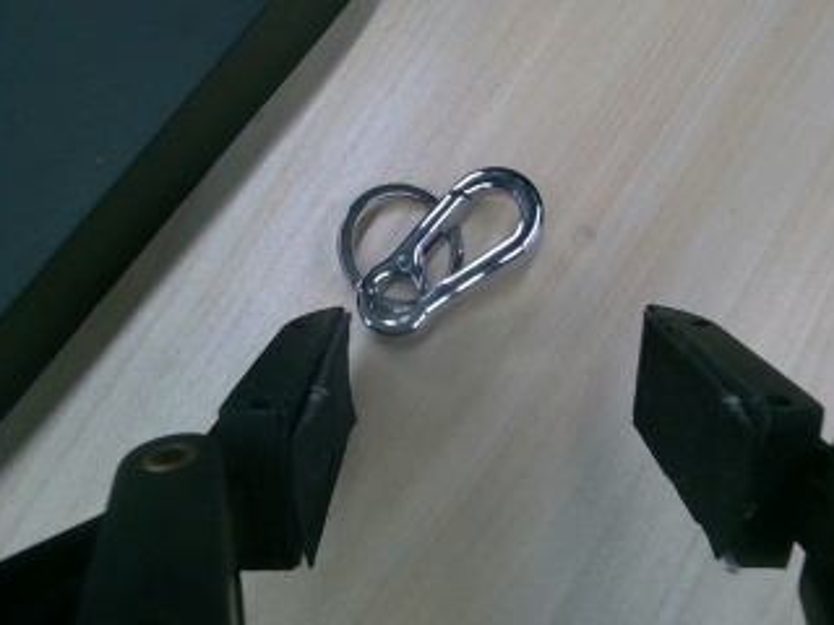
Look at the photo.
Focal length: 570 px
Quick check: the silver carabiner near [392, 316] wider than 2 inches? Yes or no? No.
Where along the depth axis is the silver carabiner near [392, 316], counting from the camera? 126 millimetres.
